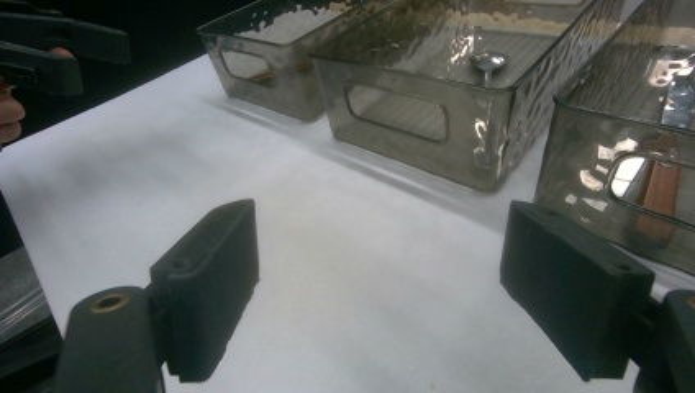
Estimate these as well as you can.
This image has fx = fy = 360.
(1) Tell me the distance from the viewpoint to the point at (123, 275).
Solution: 24 centimetres
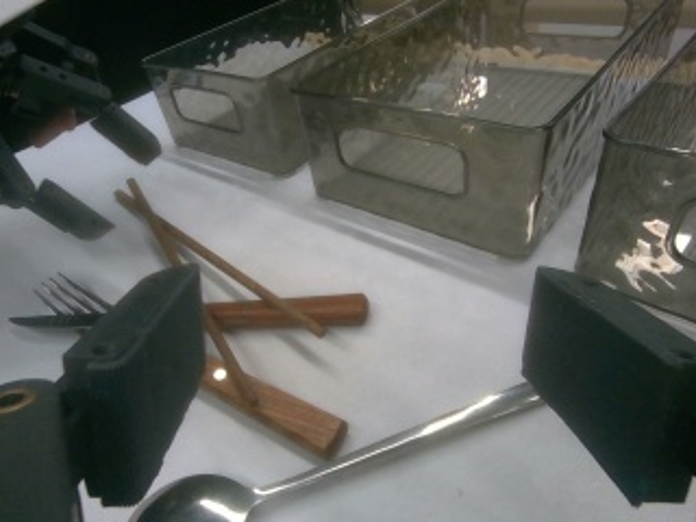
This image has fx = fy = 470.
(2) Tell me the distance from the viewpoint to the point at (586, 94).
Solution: 23 centimetres
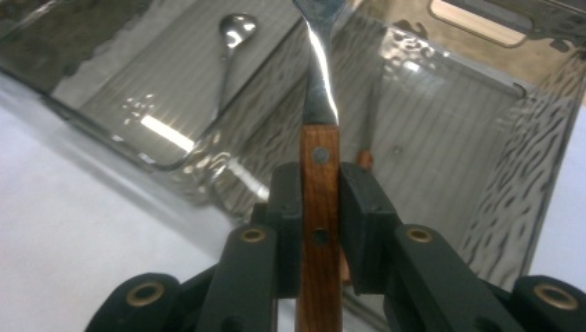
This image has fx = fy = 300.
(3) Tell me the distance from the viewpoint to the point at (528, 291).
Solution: 5 centimetres
